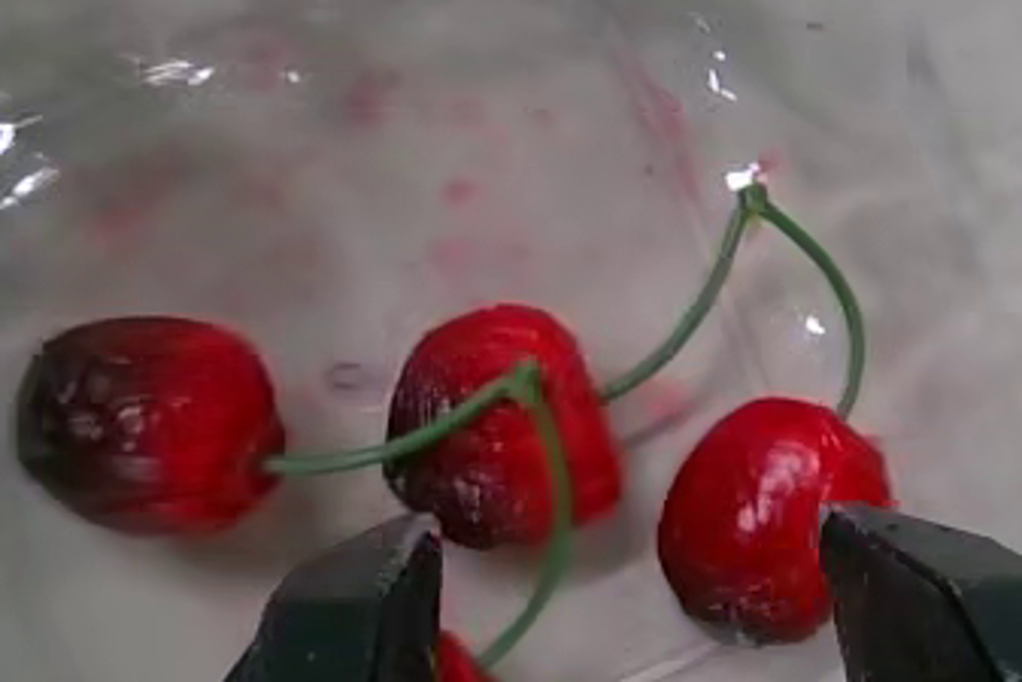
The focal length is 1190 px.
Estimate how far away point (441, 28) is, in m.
0.17
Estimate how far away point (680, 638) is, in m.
0.17
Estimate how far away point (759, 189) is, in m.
0.17
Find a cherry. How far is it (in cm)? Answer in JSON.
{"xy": [747, 498], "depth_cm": 15.3}
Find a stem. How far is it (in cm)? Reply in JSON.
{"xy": [753, 201], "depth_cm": 17.4}
